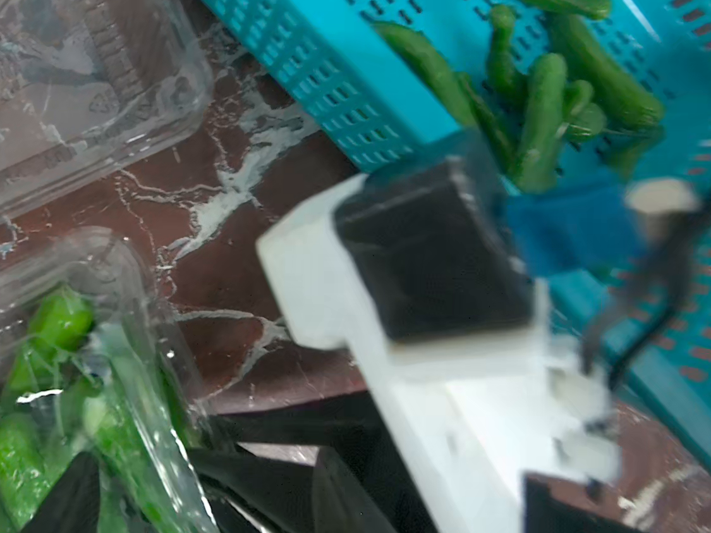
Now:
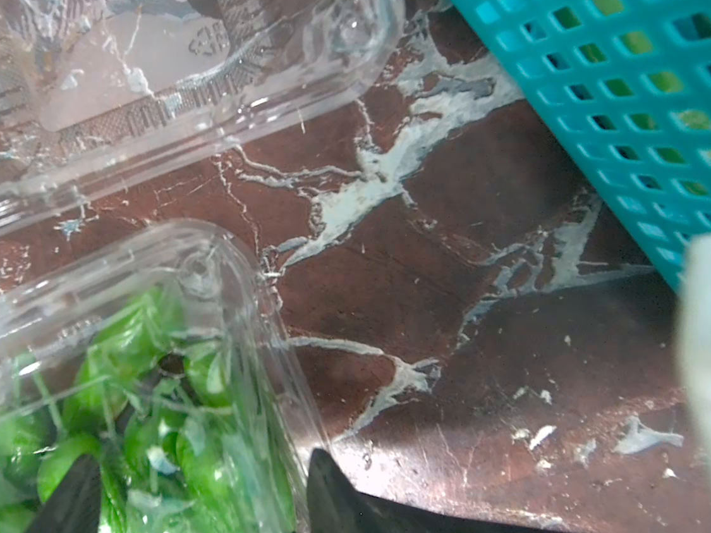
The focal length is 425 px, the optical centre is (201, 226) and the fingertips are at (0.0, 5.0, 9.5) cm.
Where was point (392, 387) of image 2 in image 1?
[262, 340]
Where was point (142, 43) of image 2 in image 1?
[53, 107]
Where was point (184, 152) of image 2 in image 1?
[83, 177]
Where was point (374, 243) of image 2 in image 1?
[237, 236]
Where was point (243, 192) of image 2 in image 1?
[138, 209]
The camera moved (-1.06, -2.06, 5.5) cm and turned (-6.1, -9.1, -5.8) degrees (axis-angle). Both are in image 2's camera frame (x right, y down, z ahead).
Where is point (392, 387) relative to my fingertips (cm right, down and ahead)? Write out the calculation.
Same point in image 1: (262, 340)
Lens distortion: small
Corrected for the turn = (262, 340) rotated by (6.1, 9.1, 5.8) degrees = (321, 305)
Disparity in y = 305 − 387 = -82 px
Pixels from centre = 305 − 226 = 79 px
Depth = (focal length × move down − pixels from centre × move ahead) / disparity = (425 × (-2.06) − 79 × 5.5) / (-82) = (-875.5 − 434.5) / (-82) = -1310 / (-82) = 16.0 cm
Right of the camera ≈ 7.2 cm
Down from the camera ≈ 5.7 cm
Offset = (right, down, depth) − fingertips = (7.2, 5.7, 16.0) − (0.0, 5.0, 9.5) = (7.2, 0.7, 6.5) cm
Is that point where the fingertips would close? no
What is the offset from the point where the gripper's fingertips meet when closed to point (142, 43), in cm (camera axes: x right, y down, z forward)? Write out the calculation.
Same point in image 1: (53, 107)
Lens distortion: small
Corrected for the turn = (53, 107) rotated by (6.1, 9.1, 5.8) degrees = (136, 51)
Disparity in y = 51 − 43 = 8 px, too small to triangulate
Depth by eye ≈ 15.4 cm
Right of the camera ≈ -2.1 cm
Down from the camera ≈ -6.2 cm
Offset = (right, down, depth) − fingertips = (-2.1, -6.2, 15.4) − (0.0, 5.0, 9.5) = (-2.1, -11.2, 5.9) cm
Is that point where the fingertips would close? no
